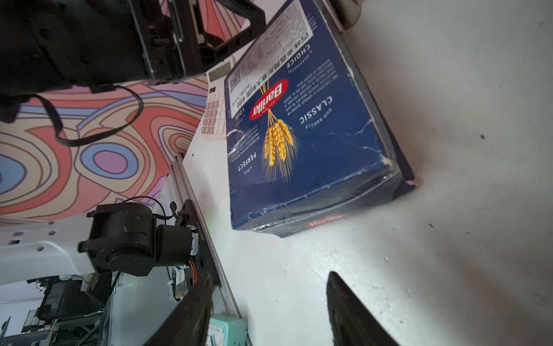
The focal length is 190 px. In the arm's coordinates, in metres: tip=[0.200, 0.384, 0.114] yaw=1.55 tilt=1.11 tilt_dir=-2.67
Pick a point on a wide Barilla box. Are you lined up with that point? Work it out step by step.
Wide Barilla box: at (317, 162)
Where the gripper would land, going straight down: (354, 279)
Offset right in the picture ≈ 0.019 m (as if seen from straight overhead; perspective puts the point's pixel left of the landing spot)
Offset up in the picture ≈ 0.065 m
Picture right, in the arm's axes = (cos(yaw), sin(yaw)) = (cos(1.55), sin(1.55)) = (0.021, 1.000)
Picture up, in the arm's axes = (-sin(yaw), cos(yaw)) = (-1.000, 0.021)
Move = offset right × picture right + offset up × picture up = 0.019 × (0.021, 1.000) + 0.065 × (-1.000, 0.021) = (-0.065, 0.020) m
New position = tip + move = (0.200, 0.384) + (-0.065, 0.020) = (0.135, 0.404) m
Distance to move = √((-0.065)² + 0.020²) = 0.068 m
Lined up (within 0.02 m)? 0.068 ≥ 0.02, so no
